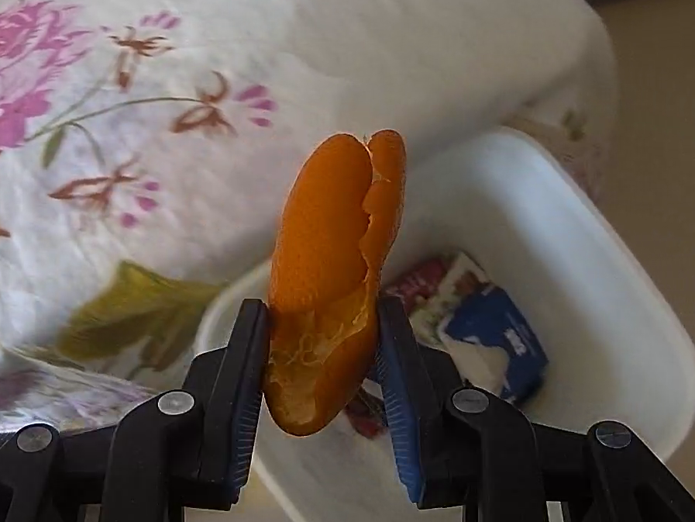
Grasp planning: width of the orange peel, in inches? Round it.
About 1 in, judging by the image.
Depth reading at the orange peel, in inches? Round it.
Approximately 5 in.
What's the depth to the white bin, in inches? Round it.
Roughly 12 in from the viewpoint.
